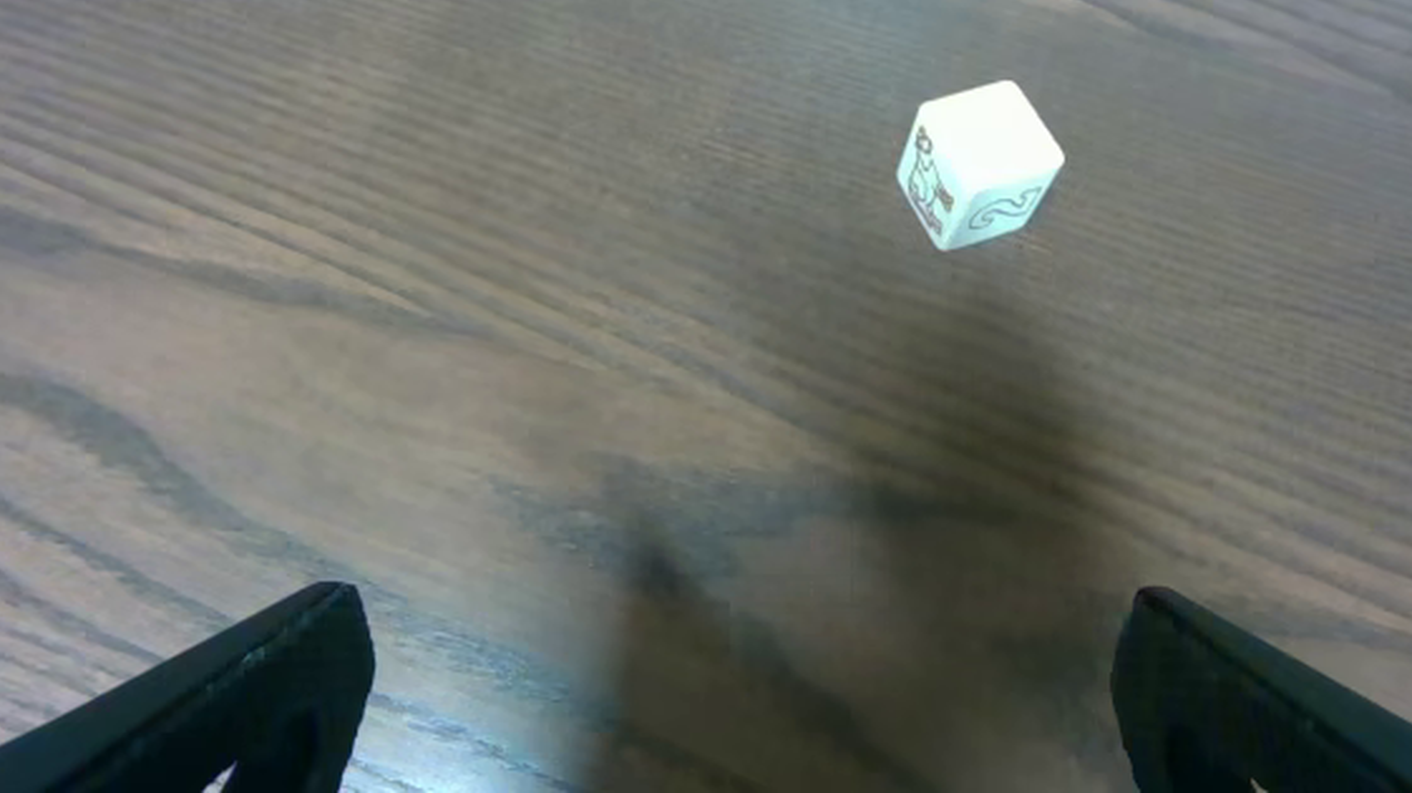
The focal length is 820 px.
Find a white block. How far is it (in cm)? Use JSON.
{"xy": [985, 159], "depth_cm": 20.8}
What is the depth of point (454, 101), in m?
0.245
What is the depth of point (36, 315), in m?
0.207
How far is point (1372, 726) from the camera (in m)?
0.063
